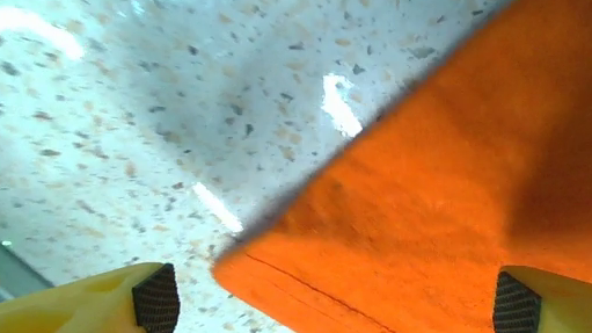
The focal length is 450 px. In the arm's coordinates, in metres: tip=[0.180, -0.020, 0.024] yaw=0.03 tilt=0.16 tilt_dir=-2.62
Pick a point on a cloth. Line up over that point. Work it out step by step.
Cloth: pixel (542, 151)
Spot straight below the gripper: (342, 225)
Error right in the picture ≈ 0.039 m
Error up in the picture ≈ 0.027 m
Picture right, in the arm's axes = (cos(yaw), sin(yaw)) = (cos(0.03), sin(0.03)) = (1.000, 0.030)
Picture up, in the arm's axes = (-sin(yaw), cos(yaw)) = (-0.030, 1.000)
Move = error right × picture right + error up × picture up = 0.039 × (1.000, 0.030) + 0.027 × (-0.030, 1.000) = (0.038, 0.028) m
Target = tip + move = (0.180, -0.020) + (0.038, 0.028) = (0.218, 0.008) m
Length of the move = √(0.038² + 0.028²) = 0.047 m
Lined up already (within 0.02 m)? 0.047 ≥ 0.02, so no
